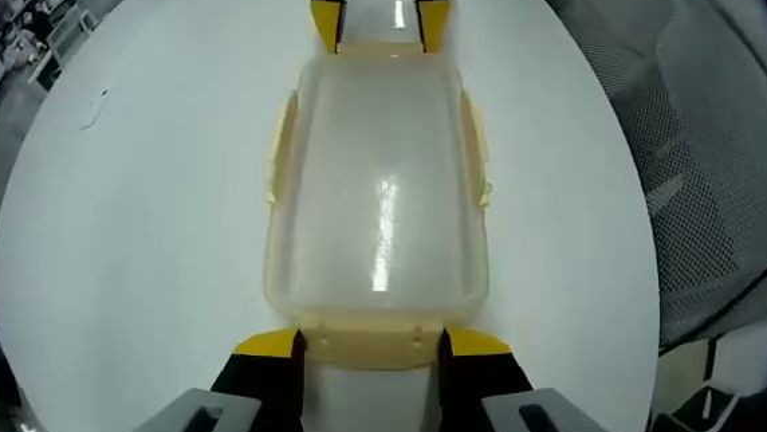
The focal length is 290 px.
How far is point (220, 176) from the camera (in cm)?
16.2
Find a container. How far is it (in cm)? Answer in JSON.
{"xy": [377, 262], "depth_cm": 12.8}
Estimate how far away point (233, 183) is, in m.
0.160
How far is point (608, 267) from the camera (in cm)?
12.9
